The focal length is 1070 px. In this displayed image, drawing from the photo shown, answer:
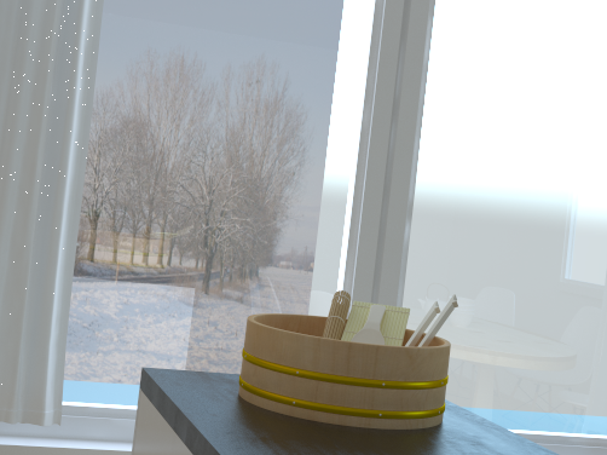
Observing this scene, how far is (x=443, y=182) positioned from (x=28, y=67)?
1401 millimetres

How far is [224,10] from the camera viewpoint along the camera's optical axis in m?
3.28

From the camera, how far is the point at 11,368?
294cm

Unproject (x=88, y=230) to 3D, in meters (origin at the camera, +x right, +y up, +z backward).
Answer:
(-0.64, -0.01, -3.19)

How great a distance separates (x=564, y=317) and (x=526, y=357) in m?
0.19

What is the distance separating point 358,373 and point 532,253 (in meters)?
1.97

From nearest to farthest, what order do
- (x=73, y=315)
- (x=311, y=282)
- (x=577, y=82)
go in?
(x=73, y=315) → (x=311, y=282) → (x=577, y=82)

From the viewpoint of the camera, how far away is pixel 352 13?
11.2ft

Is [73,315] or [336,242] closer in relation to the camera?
[73,315]

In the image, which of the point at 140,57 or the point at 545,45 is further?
the point at 545,45

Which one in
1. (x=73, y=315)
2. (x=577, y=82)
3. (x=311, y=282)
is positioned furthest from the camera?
(x=577, y=82)

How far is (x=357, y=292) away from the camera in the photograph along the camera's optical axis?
3433 millimetres

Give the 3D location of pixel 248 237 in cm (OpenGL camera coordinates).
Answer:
(-17, -3, -335)

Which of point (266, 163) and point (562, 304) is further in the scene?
point (562, 304)

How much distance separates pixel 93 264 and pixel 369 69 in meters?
1.07

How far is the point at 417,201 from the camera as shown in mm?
3516

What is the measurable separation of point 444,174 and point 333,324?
154 centimetres

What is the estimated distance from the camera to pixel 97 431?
320 centimetres

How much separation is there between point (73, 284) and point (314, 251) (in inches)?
30.0

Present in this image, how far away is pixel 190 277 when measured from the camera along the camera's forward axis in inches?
130

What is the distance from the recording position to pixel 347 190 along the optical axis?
3.44 meters

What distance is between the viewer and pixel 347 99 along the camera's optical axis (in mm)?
3424

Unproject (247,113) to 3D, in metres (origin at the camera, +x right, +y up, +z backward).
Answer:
(-0.18, 0.36, -3.32)
